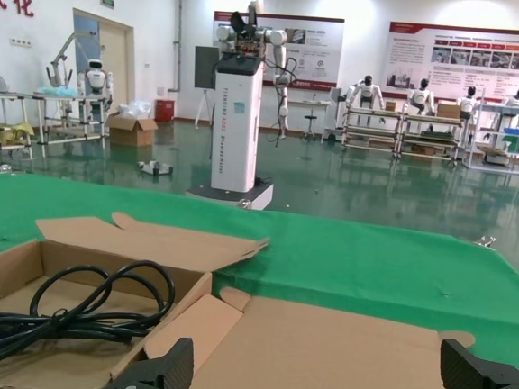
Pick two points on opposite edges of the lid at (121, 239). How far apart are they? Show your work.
Physical size ~ 28.6 cm
Edges: (39, 228), (245, 258)
Size in the image = sqrt((245 - 39)**2 + (258 - 228)**2) = 208 px
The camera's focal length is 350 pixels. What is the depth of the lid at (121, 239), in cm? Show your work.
Depth = focal length * physical size / size in the image = 350 * 28.6 / 208 = 48.1 cm
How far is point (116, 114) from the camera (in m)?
5.246
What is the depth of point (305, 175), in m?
4.291
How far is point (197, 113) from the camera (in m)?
7.034
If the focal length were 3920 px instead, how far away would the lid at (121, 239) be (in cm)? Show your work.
Depth = focal length * physical size / size in the image = 3920 * 28.6 / 208 = 539.0 cm
